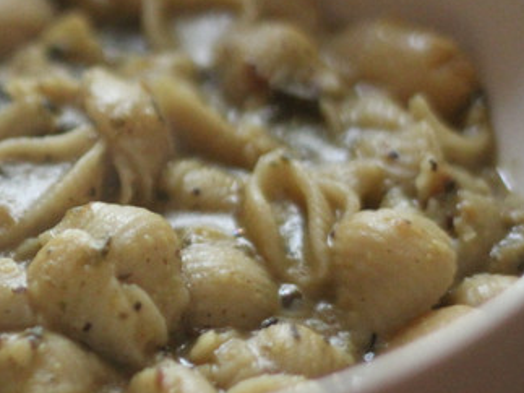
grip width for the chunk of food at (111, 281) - 2 cm
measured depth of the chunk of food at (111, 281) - 25 cm
